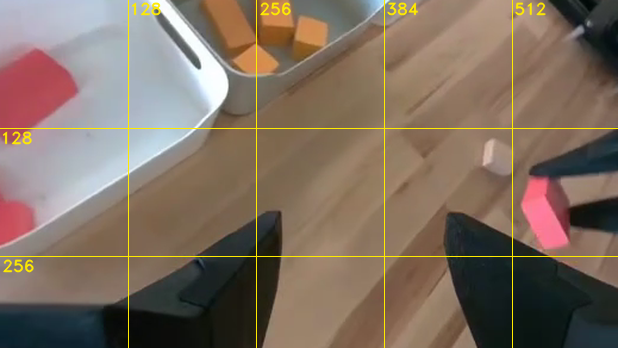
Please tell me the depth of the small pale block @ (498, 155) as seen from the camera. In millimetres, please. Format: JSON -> {"answer_mm": 401}
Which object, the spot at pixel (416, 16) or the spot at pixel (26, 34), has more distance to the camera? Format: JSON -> {"answer": "spot at pixel (416, 16)"}
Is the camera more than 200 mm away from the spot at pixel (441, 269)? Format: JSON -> {"answer": true}
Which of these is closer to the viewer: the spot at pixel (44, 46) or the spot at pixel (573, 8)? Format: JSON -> {"answer": "spot at pixel (44, 46)"}
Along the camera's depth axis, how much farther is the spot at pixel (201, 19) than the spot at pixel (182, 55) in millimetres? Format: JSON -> {"answer_mm": 63}
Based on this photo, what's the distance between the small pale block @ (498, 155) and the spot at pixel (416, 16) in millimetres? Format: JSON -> {"answer_mm": 191}
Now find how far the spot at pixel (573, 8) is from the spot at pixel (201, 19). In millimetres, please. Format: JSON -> {"answer_mm": 519}
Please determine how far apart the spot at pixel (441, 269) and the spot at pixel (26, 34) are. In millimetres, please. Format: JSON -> {"answer_mm": 380}
